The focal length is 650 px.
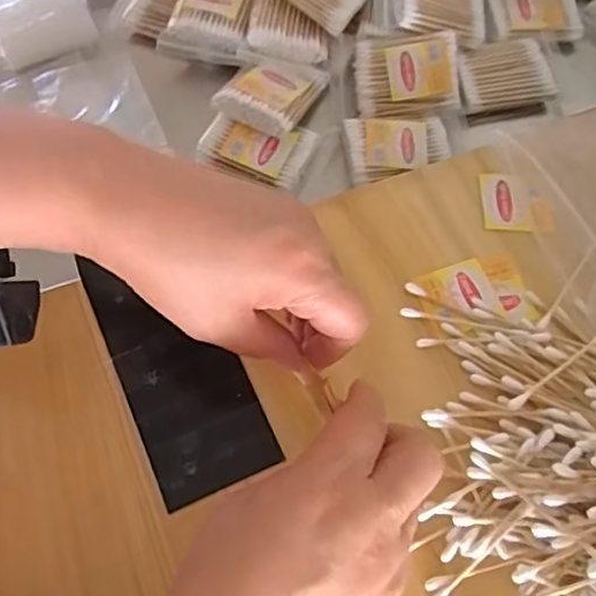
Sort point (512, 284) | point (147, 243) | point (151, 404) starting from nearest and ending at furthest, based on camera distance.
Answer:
point (147, 243) < point (151, 404) < point (512, 284)

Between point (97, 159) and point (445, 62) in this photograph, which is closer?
point (97, 159)

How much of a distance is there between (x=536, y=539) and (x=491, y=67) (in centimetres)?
33.4

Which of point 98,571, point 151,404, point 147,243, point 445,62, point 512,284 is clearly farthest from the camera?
point 445,62

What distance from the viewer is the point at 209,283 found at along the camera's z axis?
26.0 centimetres

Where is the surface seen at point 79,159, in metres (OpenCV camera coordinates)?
(-0.085, -0.054, 0.255)

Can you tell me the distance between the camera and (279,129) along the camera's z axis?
1.429ft

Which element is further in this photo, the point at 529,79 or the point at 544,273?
the point at 529,79

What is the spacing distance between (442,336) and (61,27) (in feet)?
1.129

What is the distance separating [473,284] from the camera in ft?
1.227

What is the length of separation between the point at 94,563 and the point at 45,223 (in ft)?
0.526

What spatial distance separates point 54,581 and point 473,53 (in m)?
0.437

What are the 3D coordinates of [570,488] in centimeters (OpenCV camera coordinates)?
(12.7, 8.8, 30.8)

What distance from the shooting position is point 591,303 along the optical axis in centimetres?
37.0

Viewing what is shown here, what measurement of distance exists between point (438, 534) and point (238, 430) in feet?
0.358

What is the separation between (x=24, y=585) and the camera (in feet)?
0.999

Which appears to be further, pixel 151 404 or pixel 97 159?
pixel 151 404

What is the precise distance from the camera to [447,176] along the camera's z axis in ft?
1.318

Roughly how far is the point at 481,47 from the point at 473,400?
28.7 cm

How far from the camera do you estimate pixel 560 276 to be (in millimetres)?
375

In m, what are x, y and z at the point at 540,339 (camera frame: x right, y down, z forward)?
(0.131, 0.022, 0.353)

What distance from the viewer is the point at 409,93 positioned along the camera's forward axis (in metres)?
0.460

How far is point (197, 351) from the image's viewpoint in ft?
1.145
